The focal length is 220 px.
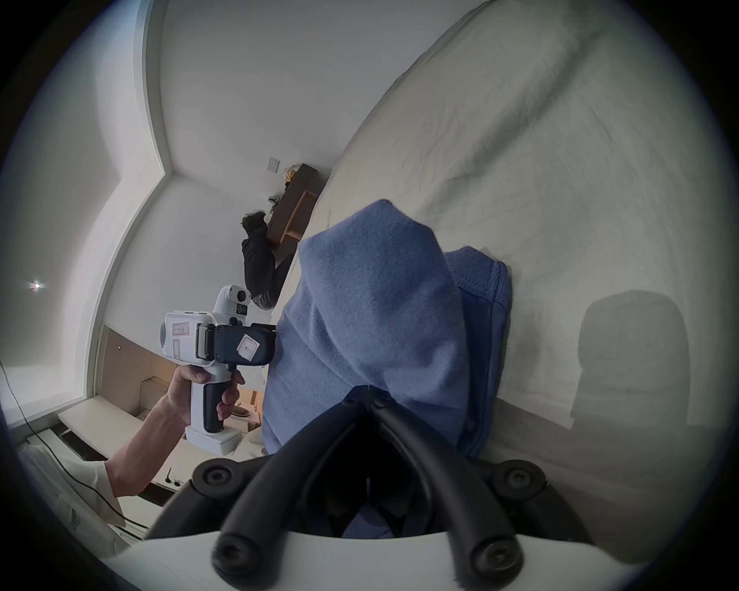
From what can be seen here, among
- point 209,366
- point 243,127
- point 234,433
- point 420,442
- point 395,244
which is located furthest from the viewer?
point 243,127

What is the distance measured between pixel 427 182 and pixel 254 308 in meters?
2.284

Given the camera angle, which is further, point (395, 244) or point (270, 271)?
point (270, 271)

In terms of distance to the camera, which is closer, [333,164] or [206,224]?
[333,164]

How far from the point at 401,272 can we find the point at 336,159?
5.755 feet

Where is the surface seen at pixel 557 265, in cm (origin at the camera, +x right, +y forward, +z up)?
(6.8, 6.0, 1.1)

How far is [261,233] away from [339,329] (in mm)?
1906

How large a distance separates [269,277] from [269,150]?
108.6 centimetres

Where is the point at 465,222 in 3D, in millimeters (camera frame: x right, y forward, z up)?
(53, 109, 41)

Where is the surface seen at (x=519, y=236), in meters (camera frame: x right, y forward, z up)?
(0.064, 0.078, 0.026)

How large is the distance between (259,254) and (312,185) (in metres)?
0.722

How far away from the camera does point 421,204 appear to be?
0.516 ft

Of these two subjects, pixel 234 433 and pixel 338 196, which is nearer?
pixel 234 433

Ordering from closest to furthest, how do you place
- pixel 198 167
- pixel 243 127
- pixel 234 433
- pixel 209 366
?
pixel 209 366
pixel 234 433
pixel 243 127
pixel 198 167

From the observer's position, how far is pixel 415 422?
71mm

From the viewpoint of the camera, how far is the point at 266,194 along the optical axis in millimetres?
1981

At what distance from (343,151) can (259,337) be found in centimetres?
147.3

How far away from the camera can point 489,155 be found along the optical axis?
0.104 meters

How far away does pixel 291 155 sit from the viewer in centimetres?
147.2

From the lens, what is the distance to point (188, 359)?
0.624 feet

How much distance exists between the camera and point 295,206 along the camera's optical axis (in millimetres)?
1469

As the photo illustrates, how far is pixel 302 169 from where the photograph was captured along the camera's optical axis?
5.063 feet

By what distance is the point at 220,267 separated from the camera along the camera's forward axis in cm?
191.5
